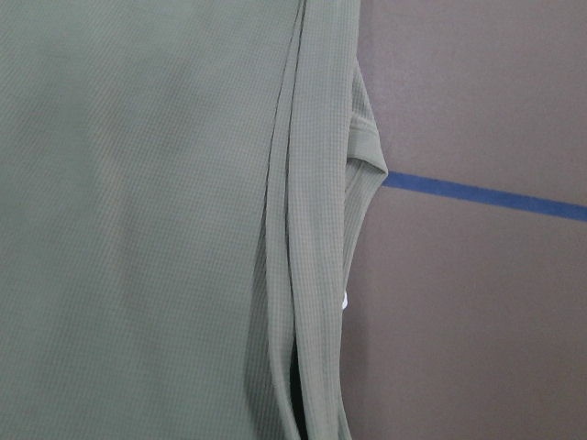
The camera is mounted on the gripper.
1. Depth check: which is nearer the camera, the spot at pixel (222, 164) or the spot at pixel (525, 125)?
The spot at pixel (222, 164)
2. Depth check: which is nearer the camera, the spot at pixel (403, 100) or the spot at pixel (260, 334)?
The spot at pixel (260, 334)
